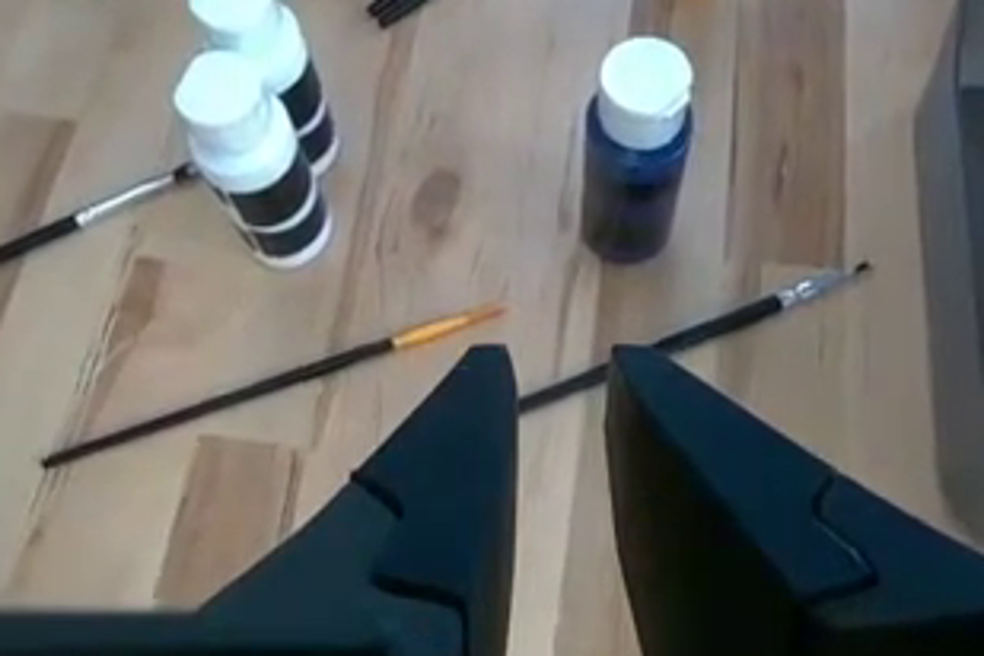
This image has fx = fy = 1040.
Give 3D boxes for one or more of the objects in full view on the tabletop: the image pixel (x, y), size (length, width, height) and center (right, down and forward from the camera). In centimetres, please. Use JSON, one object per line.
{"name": "dark blue paint bottle", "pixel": [638, 122], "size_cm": [3.3, 3.0, 9.8], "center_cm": [4.5, -4.9, 33.4]}
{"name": "white paint bottle", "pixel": [246, 148], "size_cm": [3.1, 2.9, 9.7], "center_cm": [-7.5, -4.9, 34.1]}

